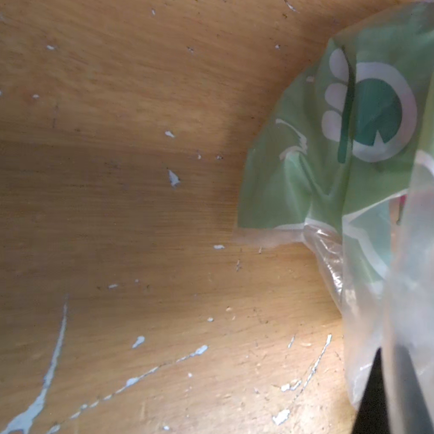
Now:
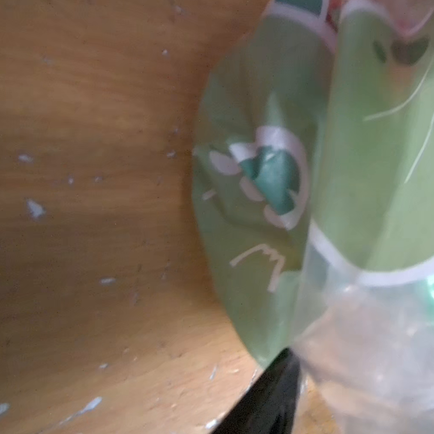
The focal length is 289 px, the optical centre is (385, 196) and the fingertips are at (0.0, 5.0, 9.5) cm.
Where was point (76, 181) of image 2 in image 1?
[203, 158]
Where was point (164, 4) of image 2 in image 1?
[280, 2]
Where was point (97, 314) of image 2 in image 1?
[210, 274]
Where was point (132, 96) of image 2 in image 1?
[248, 85]
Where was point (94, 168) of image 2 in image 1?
[216, 147]
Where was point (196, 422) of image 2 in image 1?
[274, 383]
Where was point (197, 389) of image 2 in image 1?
[277, 354]
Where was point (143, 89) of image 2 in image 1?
[257, 80]
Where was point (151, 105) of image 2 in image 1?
[262, 95]
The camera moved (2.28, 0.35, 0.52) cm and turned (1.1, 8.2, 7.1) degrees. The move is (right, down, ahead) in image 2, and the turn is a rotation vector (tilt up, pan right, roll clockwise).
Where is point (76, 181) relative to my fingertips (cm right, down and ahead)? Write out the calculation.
Match in image 1: (203, 158)
Lens distortion: small
Without the rotation = (203, 158) rotated by (-1.1, -8.2, -7.1) degrees = (136, 188)
Parallax in x = 136 - 76 = 60 px
Pixels from centre = 136 - 385 = -249 px
Depth = (focal length * move right - pixels from centre * move ahead) / parallax = (289 * 2.28 - (-249) * 0.52) / 60 = (658.92 - (-129.48)) / 60 = 788.4 / 60 = 13.1 cm
Right of the camera = (x - centre x) * depth / focal length = (76 - 385) * 13.1 / 289 = -14.0 cm
Down from the camera = (y - centre y) * depth / focal length = (181 - 196) * 13.1 / 289 = -0.7 cm
From the fingertips = (right, down, depth) - fingertips = (-14.0, -0.7, 13.1) - (0.0, 5.0, 9.5) = (-14.0, -5.7, 3.6) cm
Between the fingers? no
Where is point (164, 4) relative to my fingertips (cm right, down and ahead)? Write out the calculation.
Match in image 1: (280, 2)
Lens distortion: small
Without the rotation = (280, 2) rotated by (-1.1, -8.2, -7.1) degrees = (207, 14)
Parallax in x = 207 - 164 = 43 px
Pixels from centre = 207 - 385 = -178 px
Depth = (focal length * move right - pixels from centre * move ahead) / parallax = (289 * 2.28 - (-178) * 0.52) / 43 = (658.92 - (-92.56)) / 43 = 751.48 / 43 = 17.5 cm
Right of the camera ≈ -13.5 cm
Down from the camera ≈ -11.0 cm
From the fingertips = (right, down, depth) - fingertips = (-13.5, -11.0, 17.5) - (0.0, 5.0, 9.5) = (-13.5, -16.0, 8.0) cm
Between the fingers? no
